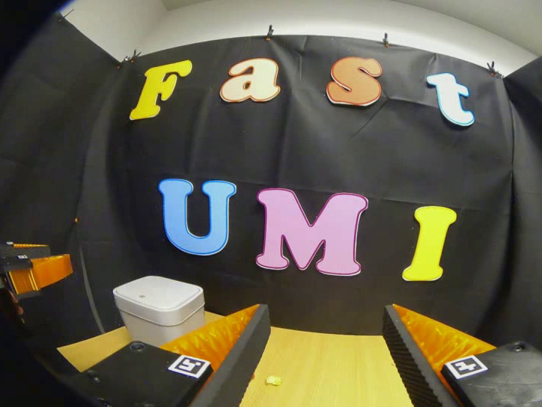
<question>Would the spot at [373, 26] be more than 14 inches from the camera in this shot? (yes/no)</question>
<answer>yes</answer>
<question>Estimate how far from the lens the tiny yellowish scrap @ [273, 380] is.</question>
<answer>Close to 19.4 inches.</answer>
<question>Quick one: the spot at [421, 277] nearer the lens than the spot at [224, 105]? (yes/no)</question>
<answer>yes</answer>
